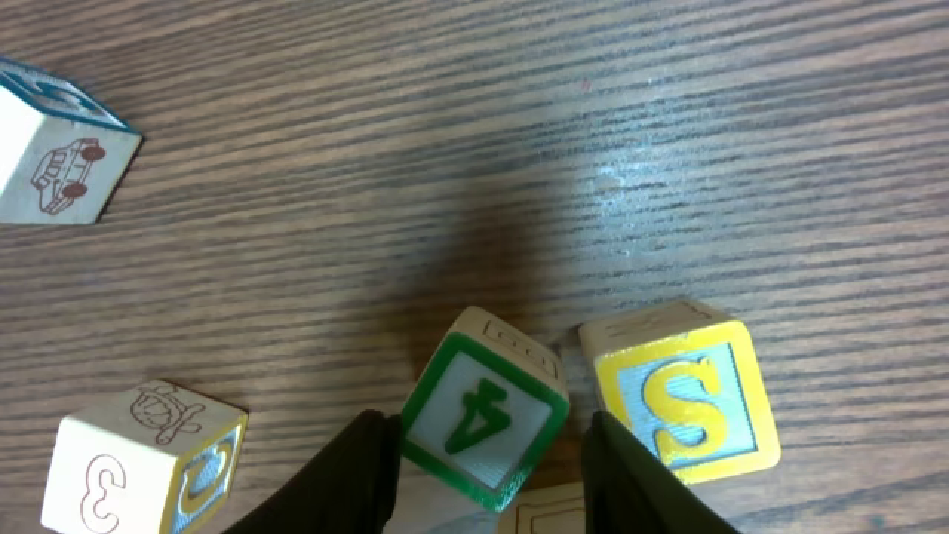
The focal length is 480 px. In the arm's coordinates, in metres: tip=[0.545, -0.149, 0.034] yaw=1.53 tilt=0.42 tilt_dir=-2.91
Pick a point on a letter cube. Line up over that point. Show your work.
Letter cube: at (150, 444)
Spot straight below the gripper: (473, 432)
Gap right in the image ≈ -0.077 m
Gap up in the image ≈ -0.009 m
Image right, in the arm's axes = (cos(yaw), sin(yaw)) = (cos(1.53), sin(1.53)) = (0.041, 0.999)
Image up, in the arm's axes = (-sin(yaw), cos(yaw)) = (-0.999, 0.041)
Move = gap right · image right + gap up · image up = -0.077 · (0.041, 0.999) + (-0.009) · (-0.999, 0.041) = (0.006, -0.077) m
Target = tip + move = (0.545, -0.149) + (0.006, -0.077) = (0.551, -0.226) m
Length of the move = √(0.006² + (-0.077)²) = 0.077 m
Lined up already (within 0.02 m)? 0.077 ≥ 0.02, so no
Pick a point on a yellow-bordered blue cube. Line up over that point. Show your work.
Yellow-bordered blue cube: at (670, 350)
Spot straight below the gripper: (473, 432)
Gap right in the image ≈ 0.038 m
Gap up in the image ≈ 0.019 m
Image right, in the arm's axes = (cos(yaw), sin(yaw)) = (cos(1.53), sin(1.53)) = (0.041, 0.999)
Image up, in the arm's axes = (-sin(yaw), cos(yaw)) = (-0.999, 0.041)
Move = gap right · image right + gap up · image up = 0.038 · (0.041, 0.999) + 0.019 · (-0.999, 0.041) = (-0.017, 0.039) m
Target = tip + move = (0.545, -0.149) + (-0.017, 0.039) = (0.528, -0.110) m
Length of the move = √((-0.017)² + 0.039²) = 0.043 m
Lined up already (within 0.02 m)? 0.043 ≥ 0.02, so no
